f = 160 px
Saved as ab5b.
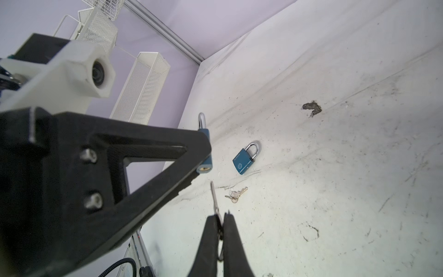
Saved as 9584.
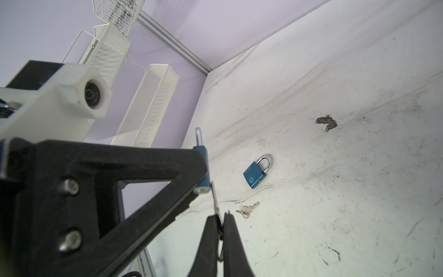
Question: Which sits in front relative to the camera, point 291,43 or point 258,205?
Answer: point 258,205

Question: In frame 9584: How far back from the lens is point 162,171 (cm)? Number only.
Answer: 9.0

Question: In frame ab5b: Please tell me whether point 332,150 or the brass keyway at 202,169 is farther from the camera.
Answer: point 332,150

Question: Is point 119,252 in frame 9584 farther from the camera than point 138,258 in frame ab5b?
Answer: No.

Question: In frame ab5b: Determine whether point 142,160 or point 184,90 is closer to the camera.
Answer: point 142,160

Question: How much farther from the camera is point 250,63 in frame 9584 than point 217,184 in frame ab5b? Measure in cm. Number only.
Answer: 12.8

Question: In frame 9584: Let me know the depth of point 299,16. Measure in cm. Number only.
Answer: 40.6

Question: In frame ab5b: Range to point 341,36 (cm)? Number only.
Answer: 25.6

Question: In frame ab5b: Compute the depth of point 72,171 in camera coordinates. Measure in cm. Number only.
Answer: 6.9

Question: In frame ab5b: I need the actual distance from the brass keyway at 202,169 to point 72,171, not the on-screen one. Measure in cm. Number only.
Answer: 6.8

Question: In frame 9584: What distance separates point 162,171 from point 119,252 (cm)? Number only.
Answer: 3.7

